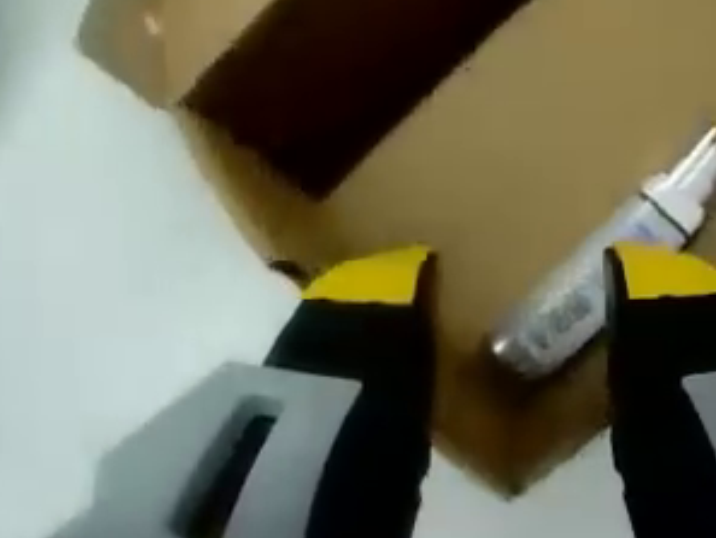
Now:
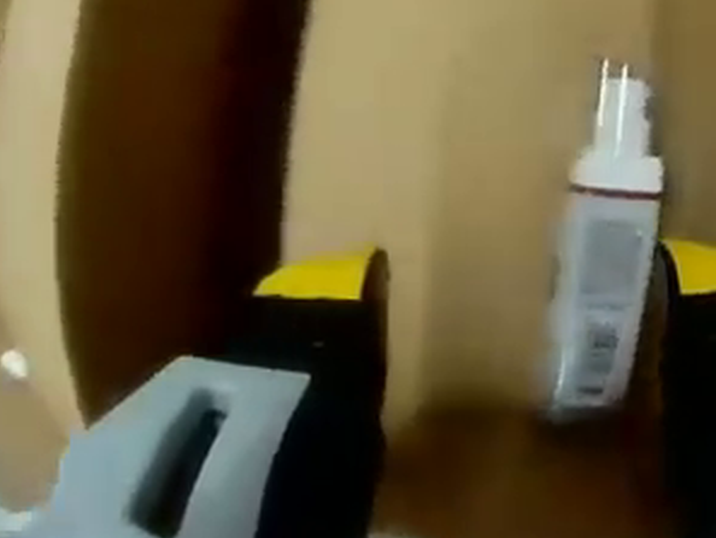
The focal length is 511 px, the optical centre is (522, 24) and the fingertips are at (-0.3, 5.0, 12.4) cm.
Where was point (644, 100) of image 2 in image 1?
out of view
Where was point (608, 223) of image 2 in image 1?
[646, 232]
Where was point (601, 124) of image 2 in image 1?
[682, 167]
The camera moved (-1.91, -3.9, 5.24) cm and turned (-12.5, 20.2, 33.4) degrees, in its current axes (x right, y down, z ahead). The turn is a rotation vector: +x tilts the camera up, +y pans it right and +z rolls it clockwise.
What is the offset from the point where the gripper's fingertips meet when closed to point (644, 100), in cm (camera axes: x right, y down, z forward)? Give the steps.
Match in image 1: out of view, so can't triangulate
Depth ≈ 15.5 cm
Right of the camera = (x − centre x) × depth ÷ focal length = (644 − 522) × 15.5 ÷ 511 = 3.7 cm
Down from the camera = (y − centre y) × depth ÷ focal length = (100 − 24) × 15.5 ÷ 511 = 2.3 cm
From the fingertips = (right, down, depth) − fingertips = (3.7, 2.3, 15.5) − (-0.3, 5.0, 12.4) = (4.0, -2.7, 3.1) cm
Between the fingers? no
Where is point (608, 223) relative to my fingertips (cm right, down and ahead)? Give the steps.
Match in image 1: (646, 232)
Lens distortion: noticeable, but triangulation still works here
Corrected for the turn = (646, 232) rotated by (12.5, -20.2, -33.4) degrees = (525, 66)
Parallax in y = 66 − 223 = -157 px
Pixels from centre = 66 − 24 = 42 px
Depth = (focal length × move down − pixels from centre × move ahead) ÷ parallax = (511 × (-3.9) − 42 × 5.24) ÷ (-157) = (-1992.9 − 220.08) ÷ (-157) = -2212.98 ÷ (-157) = 14.1 cm
Right of the camera ≈ 2.5 cm
Down from the camera ≈ 5.9 cm
From the fingertips = (right, down, depth) − fingertips = (2.5, 5.9, 14.1) − (-0.3, 5.0, 12.4) = (2.8, 0.9, 1.7) cm
Between the fingers? no
